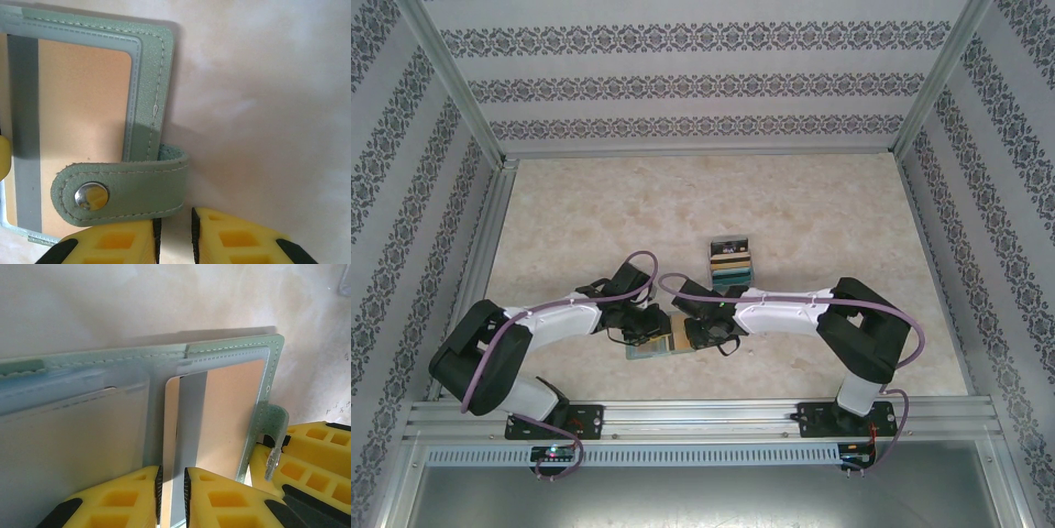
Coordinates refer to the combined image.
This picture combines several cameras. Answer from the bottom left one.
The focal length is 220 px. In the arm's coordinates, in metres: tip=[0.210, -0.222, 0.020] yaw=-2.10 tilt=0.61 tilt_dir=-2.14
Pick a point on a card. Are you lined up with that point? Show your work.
Card: at (231, 417)
Spot straight below the gripper: (170, 473)
Gap right in the image ≈ 0.038 m
Gap up in the image ≈ 0.015 m
Image right, in the arm's axes = (cos(yaw), sin(yaw)) = (cos(-2.10), sin(-2.10)) = (-0.505, -0.863)
Image up, in the arm's axes = (-sin(yaw), cos(yaw)) = (0.863, -0.505)
Move = gap right × image right + gap up × image up = 0.038 × (-0.505, -0.863) + 0.015 × (0.863, -0.505) = (-0.006, -0.040) m
Target = tip + move = (0.210, -0.222) + (-0.006, -0.040) = (0.204, -0.262) m
Length of the move = √((-0.006)² + (-0.040)²) = 0.040 m
Lined up (within 0.02 m)? 0.040 ≥ 0.02, so no
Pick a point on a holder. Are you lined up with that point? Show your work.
Holder: at (83, 374)
Spot straight below the gripper: (170, 473)
Gap right in the image ≈ -0.027 m
Gap up in the image ≈ 0.050 m
Image right, in the arm's axes = (cos(yaw), sin(yaw)) = (cos(-2.10), sin(-2.10)) = (-0.505, -0.863)
Image up, in the arm's axes = (-sin(yaw), cos(yaw)) = (0.863, -0.505)
Move = gap right × image right + gap up × image up = -0.027 × (-0.505, -0.863) + 0.050 × (0.863, -0.505) = (0.057, -0.002) m
Target = tip + move = (0.210, -0.222) + (0.057, -0.002) = (0.267, -0.224) m
Length of the move = √(0.057² + (-0.002)²) = 0.057 m
Lined up (within 0.02 m)? 0.057 ≥ 0.02, so no
